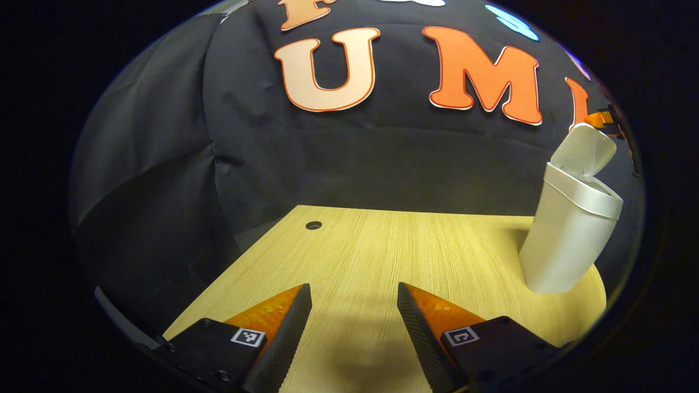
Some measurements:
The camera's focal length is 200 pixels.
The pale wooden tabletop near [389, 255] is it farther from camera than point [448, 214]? no
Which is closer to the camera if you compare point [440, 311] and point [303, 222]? point [440, 311]
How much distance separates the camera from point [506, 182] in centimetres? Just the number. 46.5
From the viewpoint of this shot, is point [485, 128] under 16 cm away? no
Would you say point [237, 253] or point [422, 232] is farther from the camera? point [237, 253]
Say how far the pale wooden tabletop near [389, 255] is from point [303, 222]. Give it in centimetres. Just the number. 31.3
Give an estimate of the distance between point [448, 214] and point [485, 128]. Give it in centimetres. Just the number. 34.5
